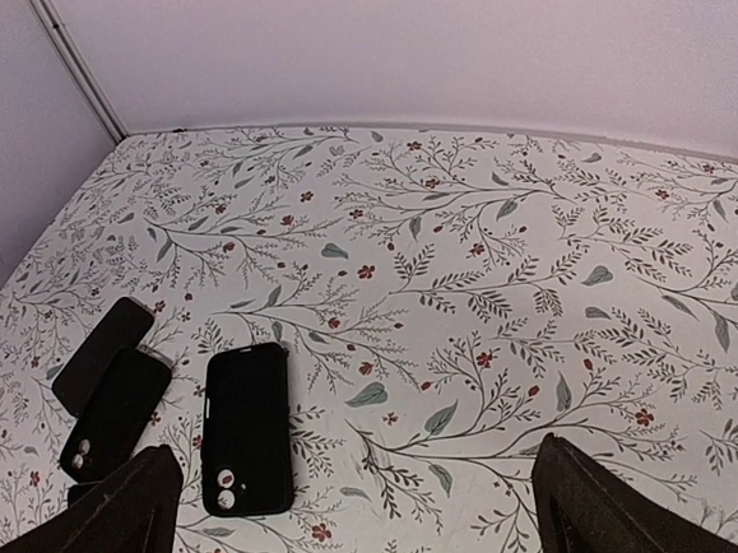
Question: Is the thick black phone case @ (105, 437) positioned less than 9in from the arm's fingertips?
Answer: Nope

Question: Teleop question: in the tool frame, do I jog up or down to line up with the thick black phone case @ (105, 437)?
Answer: Down

